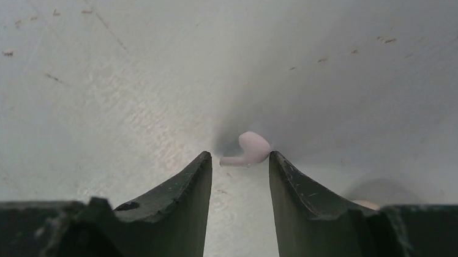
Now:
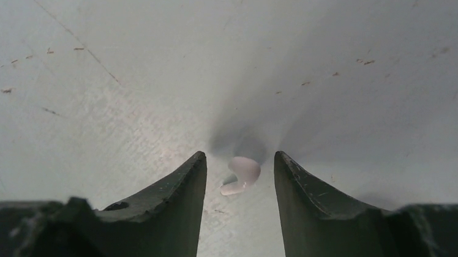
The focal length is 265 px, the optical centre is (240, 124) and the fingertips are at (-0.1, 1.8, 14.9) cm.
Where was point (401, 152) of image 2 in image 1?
[415, 137]
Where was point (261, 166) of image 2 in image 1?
[269, 145]
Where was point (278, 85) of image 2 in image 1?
[293, 61]
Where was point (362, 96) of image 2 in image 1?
[379, 76]
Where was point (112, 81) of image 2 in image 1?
[120, 49]
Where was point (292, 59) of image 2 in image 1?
[310, 33]
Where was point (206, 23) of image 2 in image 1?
out of view
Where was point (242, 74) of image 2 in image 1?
[256, 47]
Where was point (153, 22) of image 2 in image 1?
out of view
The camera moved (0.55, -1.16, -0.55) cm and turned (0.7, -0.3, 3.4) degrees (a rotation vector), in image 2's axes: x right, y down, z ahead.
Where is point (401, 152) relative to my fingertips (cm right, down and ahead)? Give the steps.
In image 1: (415, 137)
Lens distortion: small
Corrected for the turn = (415, 137) rotated by (-0.7, 0.3, -3.4) degrees = (418, 130)
Disparity in y = 130 - 152 = -22 px
Pixels from centre = 130 - 124 = 6 px
Depth = (focal length * move down - pixels from centre * move ahead) / disparity = (265 * (-1.16) - 6 * (-0.55)) / (-22) = (-307.4 - (-3.3)) / (-22) = -304.1 / (-22) = 13.8 cm
Right of the camera = (x - centre x) * depth / focal length = (401 - 240) * 13.8 / 265 = 8.4 cm
Down from the camera = (y - centre y) * depth / focal length = (152 - 124) * 13.8 / 265 = 1.5 cm
Offset = (right, down, depth) - fingertips = (8.4, 1.5, 13.8) - (-0.1, 1.8, 14.9) = (8.5, -0.3, -1.1) cm
If I closed now, would that point be between the fingertips? no
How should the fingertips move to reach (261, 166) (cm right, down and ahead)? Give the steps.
In image 1: (269, 145)
Lens distortion: small
Corrected for the turn = (269, 145) rotated by (-0.7, 0.3, -3.4) degrees = (272, 146)
Disparity in y = 146 - 166 = -20 px
Pixels from centre = 146 - 124 = 22 px
Depth = (focal length * move down - pixels from centre * move ahead) / disparity = (265 * (-1.16) - 22 * (-0.55)) / (-20) = (-307.4 - (-12.1)) / (-20) = -295.3 / (-20) = 14.8 cm
Right of the camera = (x - centre x) * depth / focal length = (261 - 240) * 14.8 / 265 = 1.2 cm
Down from the camera = (y - centre y) * depth / focal length = (166 - 124) * 14.8 / 265 = 2.3 cm
Offset = (right, down, depth) - fingertips = (1.2, 2.3, 14.8) - (-0.1, 1.8, 14.9) = (1.3, 0.5, -0.1) cm
If I closed now, would that point be between the fingertips? yes
